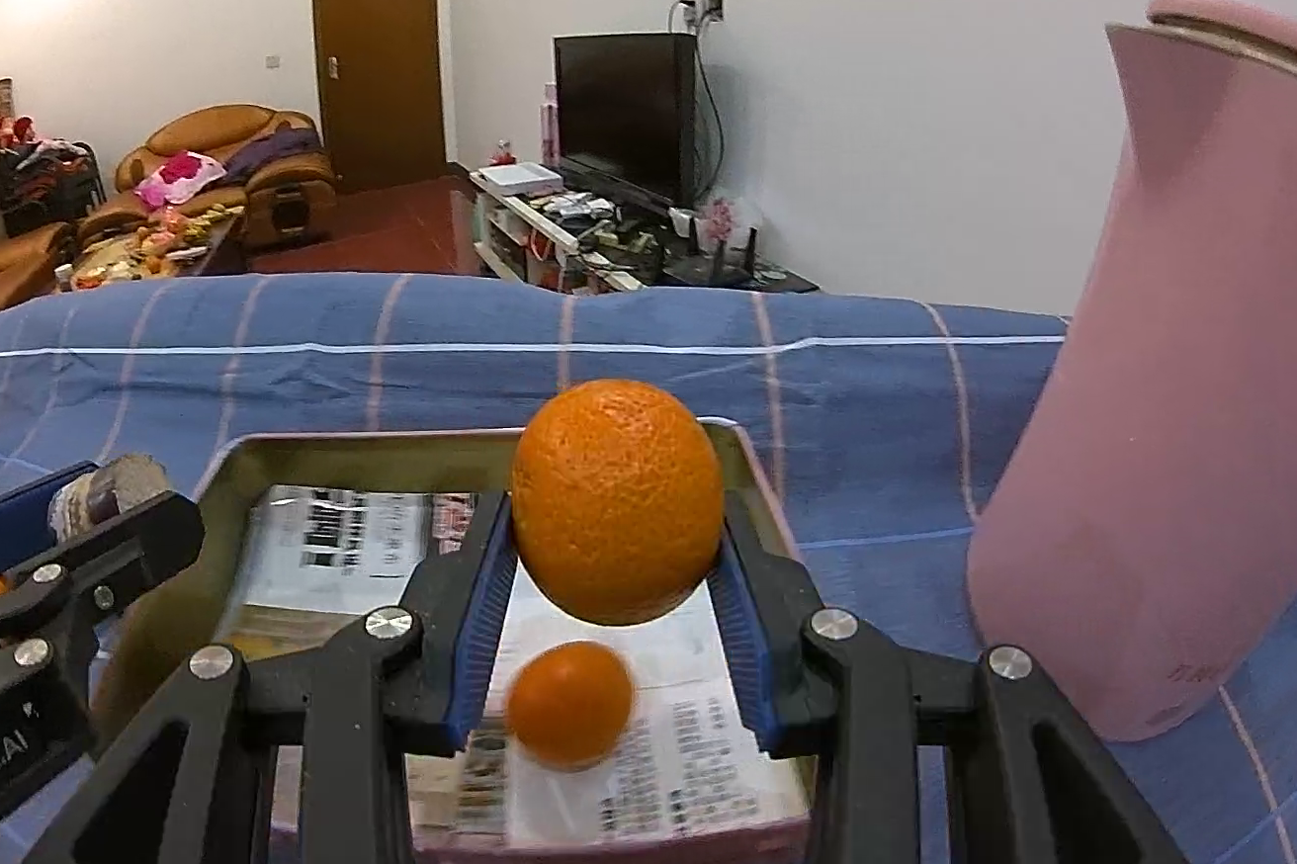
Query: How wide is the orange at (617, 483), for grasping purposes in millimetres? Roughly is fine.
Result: 36 millimetres
